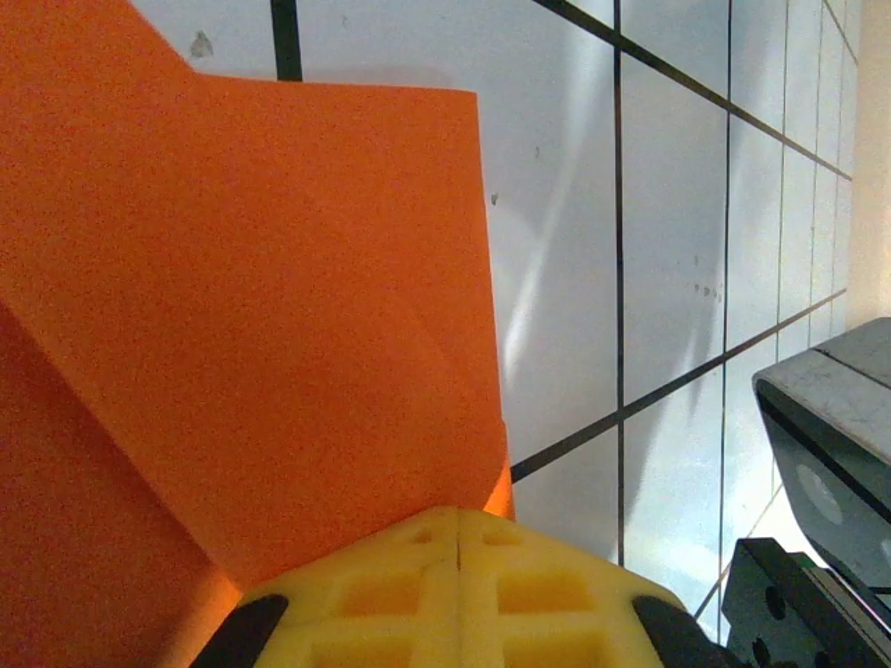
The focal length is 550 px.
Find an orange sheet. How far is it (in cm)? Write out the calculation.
Location: (245, 263)
Endpoints: (227, 79), (271, 574)
Apparent size = √((271 - 227)² + (574 - 79)²) = 497 px
True size ≈ 6.1 cm
Depth = focal length × true size / apparent size = 550 × 6.1 / 497 = 6.8 cm
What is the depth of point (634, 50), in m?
0.149
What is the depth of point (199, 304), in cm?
6.1
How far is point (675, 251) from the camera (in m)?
0.179
